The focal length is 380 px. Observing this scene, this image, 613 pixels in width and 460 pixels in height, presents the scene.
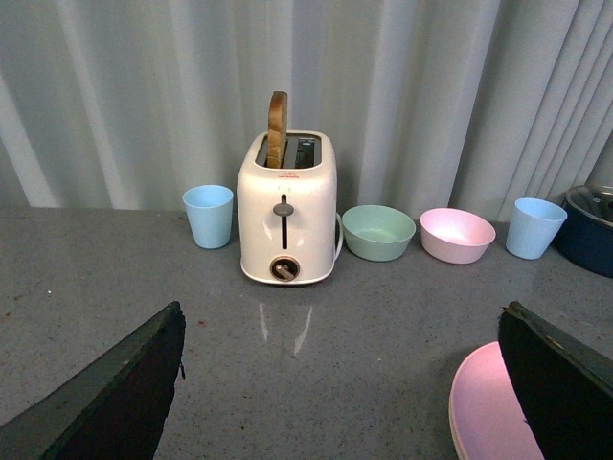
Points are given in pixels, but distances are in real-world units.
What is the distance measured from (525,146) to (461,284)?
275 mm

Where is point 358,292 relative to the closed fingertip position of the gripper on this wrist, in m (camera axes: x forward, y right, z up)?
(0.445, 0.067, -0.060)

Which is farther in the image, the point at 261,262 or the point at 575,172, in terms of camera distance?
the point at 575,172

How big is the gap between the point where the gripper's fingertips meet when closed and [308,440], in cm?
30.6

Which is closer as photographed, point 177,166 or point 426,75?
point 426,75

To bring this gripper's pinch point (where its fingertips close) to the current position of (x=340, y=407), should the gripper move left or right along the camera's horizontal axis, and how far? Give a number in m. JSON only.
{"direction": "right", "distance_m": 0.026}

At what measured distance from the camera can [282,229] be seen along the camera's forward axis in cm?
47.9

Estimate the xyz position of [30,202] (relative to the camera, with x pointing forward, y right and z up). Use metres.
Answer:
(0.730, -0.531, 0.063)

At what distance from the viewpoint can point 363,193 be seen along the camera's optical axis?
2.321 feet

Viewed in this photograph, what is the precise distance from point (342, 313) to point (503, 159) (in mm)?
401

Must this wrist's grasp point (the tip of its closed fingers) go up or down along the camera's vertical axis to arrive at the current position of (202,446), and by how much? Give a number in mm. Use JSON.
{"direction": "down", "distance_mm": 172}

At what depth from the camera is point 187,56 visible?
562mm

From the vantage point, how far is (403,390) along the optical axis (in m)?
0.407

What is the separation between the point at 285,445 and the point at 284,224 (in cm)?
24.0

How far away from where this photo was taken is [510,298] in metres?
0.545

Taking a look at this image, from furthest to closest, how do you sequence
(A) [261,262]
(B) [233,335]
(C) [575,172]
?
(C) [575,172]
(A) [261,262]
(B) [233,335]

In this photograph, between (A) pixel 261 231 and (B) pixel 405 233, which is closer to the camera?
(A) pixel 261 231

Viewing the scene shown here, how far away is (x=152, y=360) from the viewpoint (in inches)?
3.18

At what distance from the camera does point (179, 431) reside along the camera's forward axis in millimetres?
359

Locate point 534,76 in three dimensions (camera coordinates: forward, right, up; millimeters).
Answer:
(568, 344, 239)

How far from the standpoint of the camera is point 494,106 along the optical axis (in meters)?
0.619

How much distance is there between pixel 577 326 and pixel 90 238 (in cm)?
75.1

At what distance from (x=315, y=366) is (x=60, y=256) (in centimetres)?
45.0

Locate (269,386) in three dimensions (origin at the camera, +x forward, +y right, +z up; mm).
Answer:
(405, -38, -160)

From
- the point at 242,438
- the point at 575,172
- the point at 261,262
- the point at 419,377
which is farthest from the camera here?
the point at 575,172

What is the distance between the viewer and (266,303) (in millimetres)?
520

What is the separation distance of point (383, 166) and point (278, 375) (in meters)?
0.423
